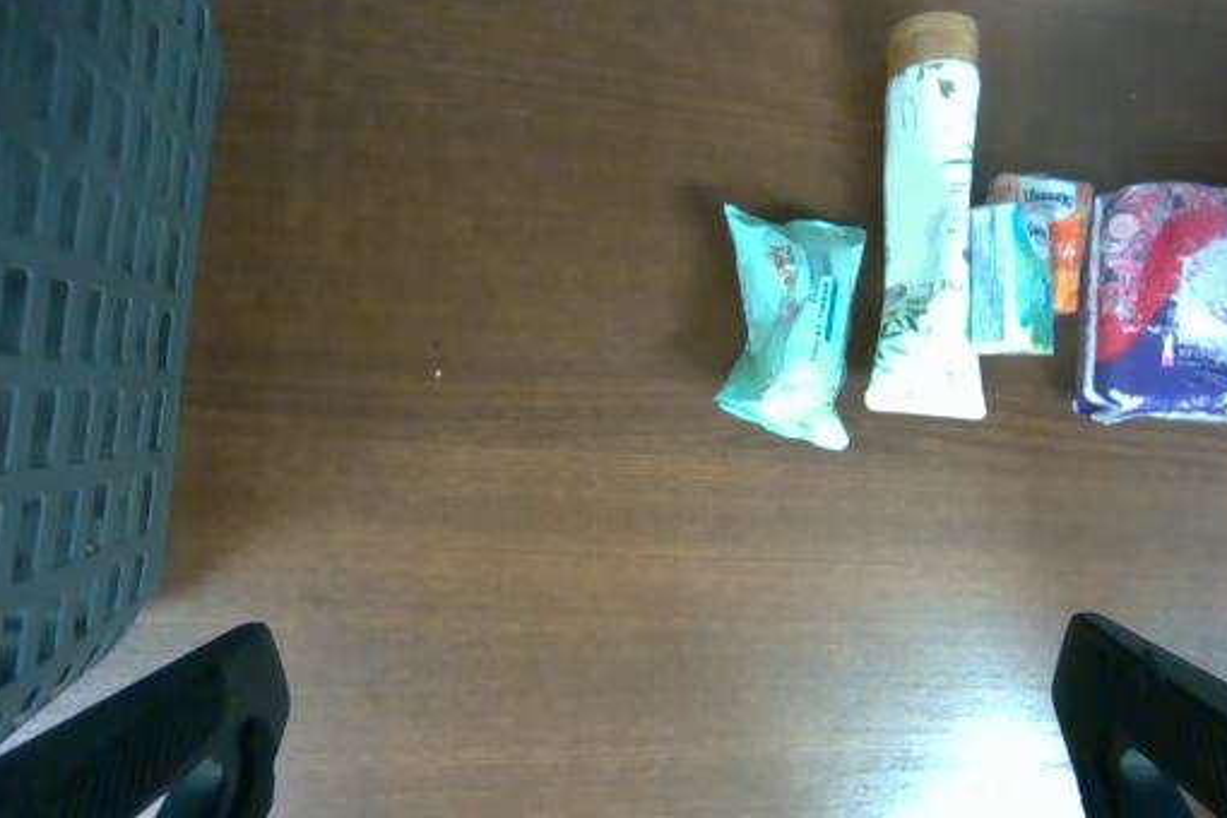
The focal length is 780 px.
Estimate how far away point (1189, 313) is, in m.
0.406
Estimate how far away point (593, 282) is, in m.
0.422
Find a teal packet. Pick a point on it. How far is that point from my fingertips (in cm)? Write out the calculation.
Where the fingertips would meet: at (669, 662), depth ≈ 9.5 cm
Teal packet: at (799, 256), depth ≈ 38.9 cm
Ahead = object depth − fingertip depth = 38.9 − 9.5 = 29.4 cm
Right of the fingertips ≈ 6.2 cm
Down from the fingertips ≈ -9.8 cm
Distance = √(ahead² + right² + down²) = √(29.4² + 6.2² + (-9.8)²) = 31.6 cm
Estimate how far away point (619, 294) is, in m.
0.424
